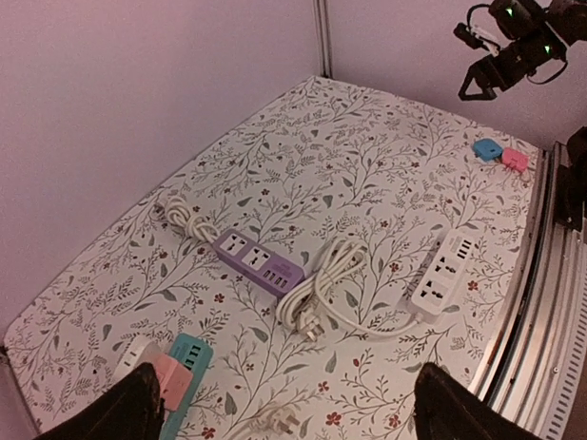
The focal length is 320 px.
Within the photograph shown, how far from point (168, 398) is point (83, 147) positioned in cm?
46.2

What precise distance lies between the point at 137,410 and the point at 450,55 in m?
0.923

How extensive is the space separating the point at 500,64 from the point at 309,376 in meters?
0.572

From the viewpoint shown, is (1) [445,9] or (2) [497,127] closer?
(1) [445,9]

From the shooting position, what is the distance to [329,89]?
89.0 cm

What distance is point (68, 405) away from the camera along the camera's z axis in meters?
0.372

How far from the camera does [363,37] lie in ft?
2.750

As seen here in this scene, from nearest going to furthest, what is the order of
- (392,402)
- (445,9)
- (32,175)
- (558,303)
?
1. (392,402)
2. (558,303)
3. (32,175)
4. (445,9)

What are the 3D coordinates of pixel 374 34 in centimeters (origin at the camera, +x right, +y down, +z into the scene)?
(23.5, -53.3, 81.2)

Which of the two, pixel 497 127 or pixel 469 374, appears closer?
pixel 469 374

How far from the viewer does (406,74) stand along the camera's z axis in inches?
32.95

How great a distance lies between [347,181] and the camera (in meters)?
0.626

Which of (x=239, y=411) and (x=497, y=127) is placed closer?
(x=239, y=411)

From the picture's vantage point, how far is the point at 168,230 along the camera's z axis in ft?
1.954

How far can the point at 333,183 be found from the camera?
62.6 centimetres

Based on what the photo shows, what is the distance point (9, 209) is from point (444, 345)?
0.739m

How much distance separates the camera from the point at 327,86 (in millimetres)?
901

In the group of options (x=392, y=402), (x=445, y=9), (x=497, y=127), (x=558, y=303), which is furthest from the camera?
(x=497, y=127)

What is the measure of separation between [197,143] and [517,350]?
0.757 metres

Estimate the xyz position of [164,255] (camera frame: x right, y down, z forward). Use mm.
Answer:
(-235, 64, 557)

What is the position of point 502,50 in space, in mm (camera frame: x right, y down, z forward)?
(354, -284, 418)

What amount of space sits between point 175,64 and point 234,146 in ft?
0.792

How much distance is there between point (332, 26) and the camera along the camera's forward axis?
87.3 cm
